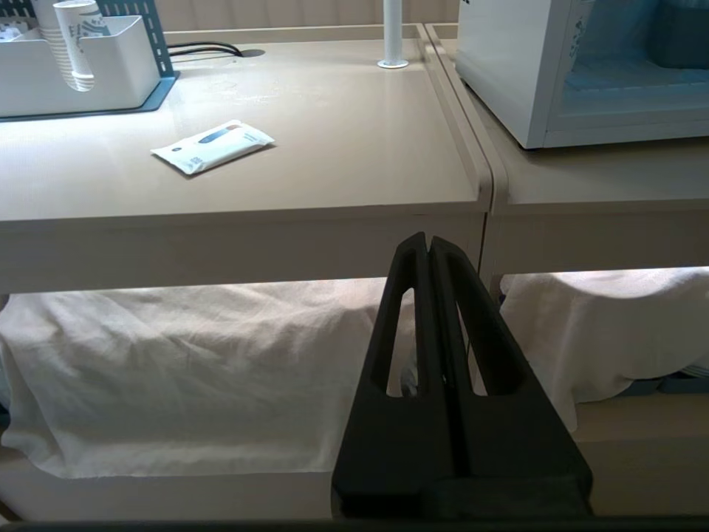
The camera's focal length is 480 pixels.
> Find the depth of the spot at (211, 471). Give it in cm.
Around 83 cm.
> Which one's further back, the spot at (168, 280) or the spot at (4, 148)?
The spot at (4, 148).
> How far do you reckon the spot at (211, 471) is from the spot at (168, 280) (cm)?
Around 43 cm.
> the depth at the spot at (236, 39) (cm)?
Around 104 cm.
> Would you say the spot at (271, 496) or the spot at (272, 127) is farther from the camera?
The spot at (271, 496).
